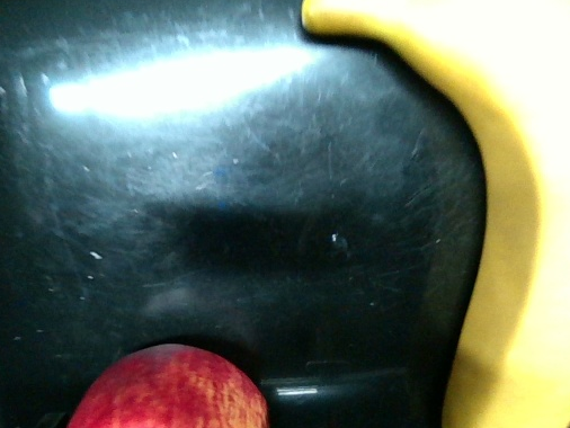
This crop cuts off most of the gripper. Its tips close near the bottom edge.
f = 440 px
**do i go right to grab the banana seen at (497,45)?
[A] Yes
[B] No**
A

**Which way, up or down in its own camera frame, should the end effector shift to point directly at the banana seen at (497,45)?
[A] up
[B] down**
A

